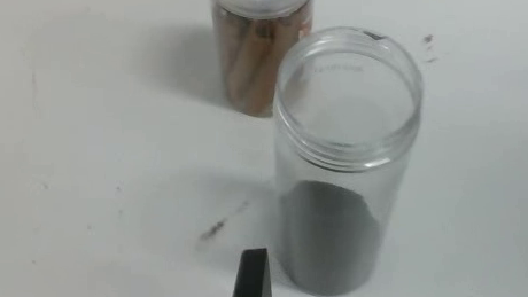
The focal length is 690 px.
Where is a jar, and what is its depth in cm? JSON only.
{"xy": [349, 85], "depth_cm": 29.0}
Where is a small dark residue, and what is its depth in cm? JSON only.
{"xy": [209, 234], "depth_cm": 44.6}
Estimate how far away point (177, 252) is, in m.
0.44
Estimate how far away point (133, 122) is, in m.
0.48
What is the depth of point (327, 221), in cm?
33.5
